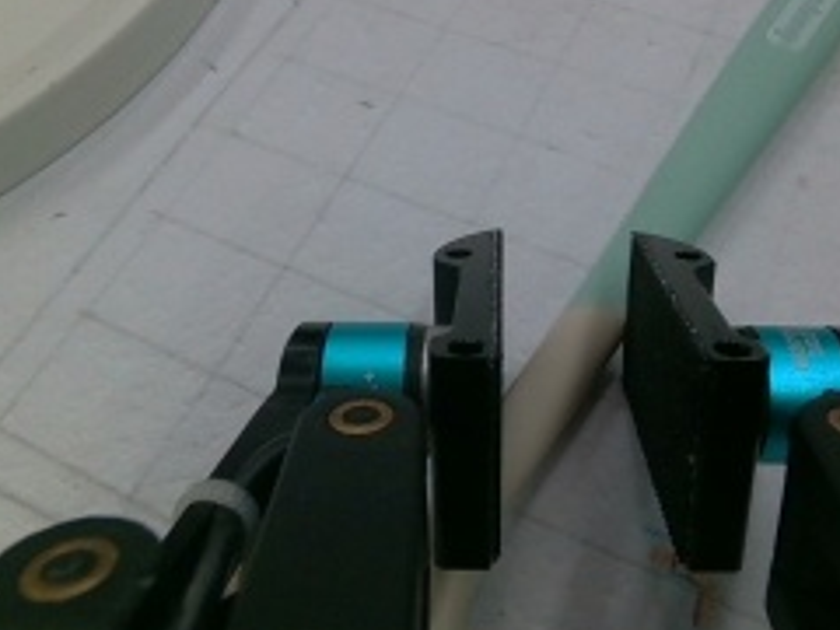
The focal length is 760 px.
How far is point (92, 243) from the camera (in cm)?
12.4
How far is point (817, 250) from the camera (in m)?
0.124
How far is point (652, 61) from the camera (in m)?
0.146
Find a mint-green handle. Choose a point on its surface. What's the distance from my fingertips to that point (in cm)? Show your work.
Where the fingertips would meet: pixel (558, 313), depth ~ 11.4 cm
Mint-green handle: pixel (799, 26), depth ~ 14.3 cm
Forward = object depth - fingertip depth = 14.3 - 11.4 = 2.9 cm
Right of the fingertips ~ 4.8 cm
Down from the fingertips ~ -5.2 cm
Straight-line distance = sqrt(forward**2 + right**2 + down**2) = sqrt(2.9**2 + 4.8**2 + (-5.2)**2) = 7.6 cm
